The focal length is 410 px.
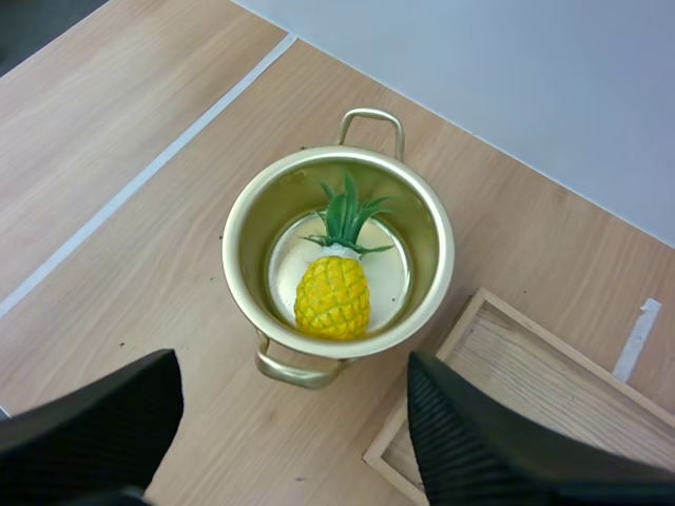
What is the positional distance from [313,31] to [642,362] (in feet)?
1.46

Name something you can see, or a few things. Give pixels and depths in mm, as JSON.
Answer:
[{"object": "wooden tray", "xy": [527, 369], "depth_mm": 319}, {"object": "pineapple", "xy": [334, 296], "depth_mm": 290}, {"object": "bench", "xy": [107, 117], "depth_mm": 423}, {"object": "pot", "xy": [234, 274], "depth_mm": 284}]

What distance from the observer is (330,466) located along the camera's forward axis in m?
0.30

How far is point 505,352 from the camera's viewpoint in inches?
12.76

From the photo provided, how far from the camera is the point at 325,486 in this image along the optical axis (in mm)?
297

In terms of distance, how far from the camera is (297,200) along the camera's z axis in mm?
347

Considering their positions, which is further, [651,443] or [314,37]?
[314,37]

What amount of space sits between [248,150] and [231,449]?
0.27m

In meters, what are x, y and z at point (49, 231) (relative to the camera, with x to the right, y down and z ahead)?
(-0.268, -0.024, 0.373)

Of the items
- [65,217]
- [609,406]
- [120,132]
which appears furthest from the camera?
[120,132]

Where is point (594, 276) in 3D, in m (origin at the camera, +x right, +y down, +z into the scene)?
(0.224, 0.017, 0.357)

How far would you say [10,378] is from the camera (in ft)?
1.06

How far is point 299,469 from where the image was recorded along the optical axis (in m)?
0.30

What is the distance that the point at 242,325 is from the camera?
34.1 cm

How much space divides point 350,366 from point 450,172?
209mm

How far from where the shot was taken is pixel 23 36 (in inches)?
54.49

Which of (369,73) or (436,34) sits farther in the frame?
(369,73)

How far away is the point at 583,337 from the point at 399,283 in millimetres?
159
